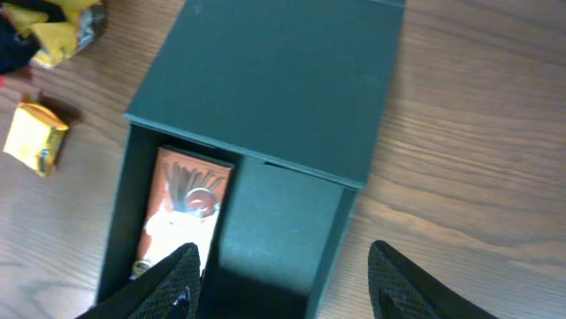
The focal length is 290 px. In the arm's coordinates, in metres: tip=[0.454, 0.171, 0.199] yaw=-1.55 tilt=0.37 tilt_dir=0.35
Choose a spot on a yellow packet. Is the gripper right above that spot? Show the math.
Yellow packet: pixel (38, 129)
Spot straight below the gripper: (305, 176)
Offset right in the image ≈ -0.287 m
Offset up in the image ≈ 0.047 m
Image right, in the arm's axes = (cos(yaw), sin(yaw)) = (cos(-1.55), sin(-1.55)) = (0.021, -1.000)
Image up, in the arm's axes = (-sin(yaw), cos(yaw)) = (1.000, 0.021)
Move = offset right × image right + offset up × image up = -0.287 × (0.021, -1.000) + 0.047 × (1.000, 0.021) = (0.041, 0.288) m
Target = tip + move = (0.454, 0.171) + (0.041, 0.288) = (0.495, 0.459) m
Length of the move = √(0.041² + 0.288²) = 0.291 m
Lined up (within 0.02 m)? 0.291 ≥ 0.02, so no
